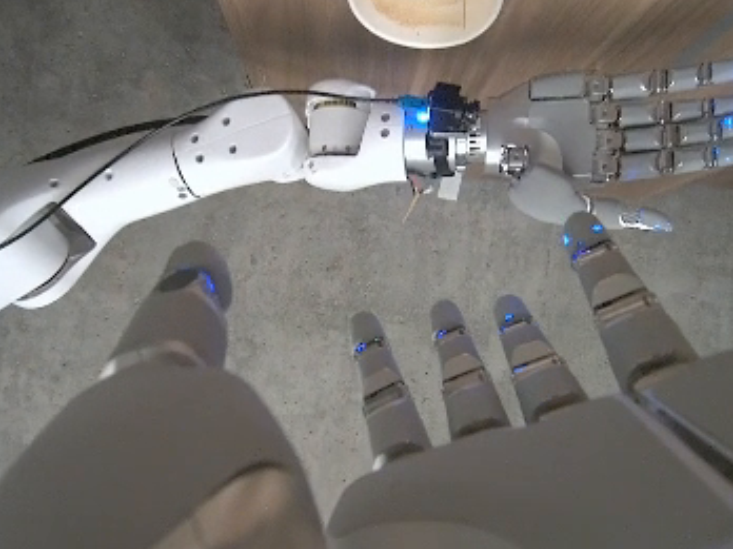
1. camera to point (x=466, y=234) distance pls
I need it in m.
0.907 metres.
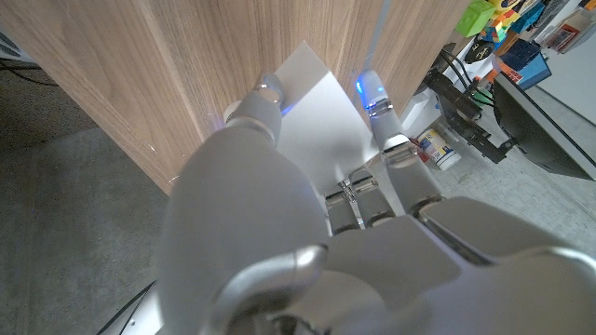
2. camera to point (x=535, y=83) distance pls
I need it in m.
1.171 metres.
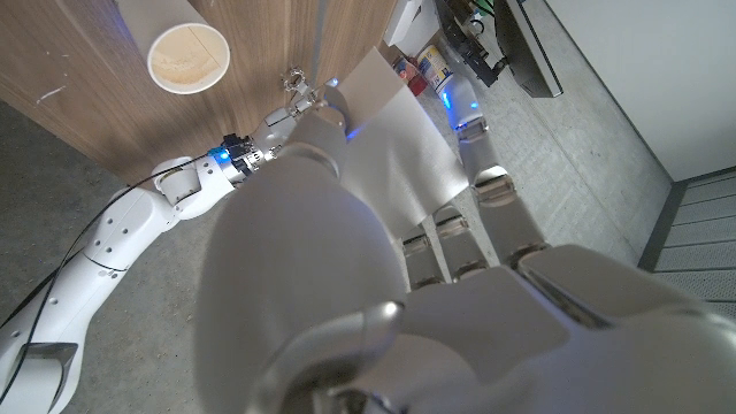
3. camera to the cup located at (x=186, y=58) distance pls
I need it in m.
0.323 metres.
